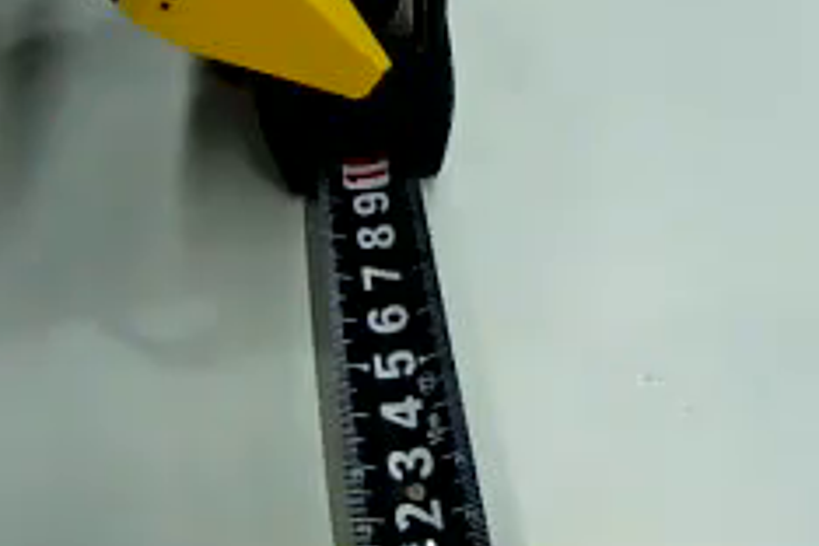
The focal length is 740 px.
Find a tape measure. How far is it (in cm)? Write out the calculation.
Pixel: (397, 432)
Edge pixels: (327, 414), (458, 388)
Size in the image = sqrt((458 - 327)**2 + (414 - 388)**2) = 134 px
True size ~ 2.4 cm
Depth = focal length * true size / size in the image = 740 * 2.4 / 134 = 13.3 cm
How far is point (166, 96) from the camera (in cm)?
20.3
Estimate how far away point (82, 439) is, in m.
0.14
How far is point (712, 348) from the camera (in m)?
0.15
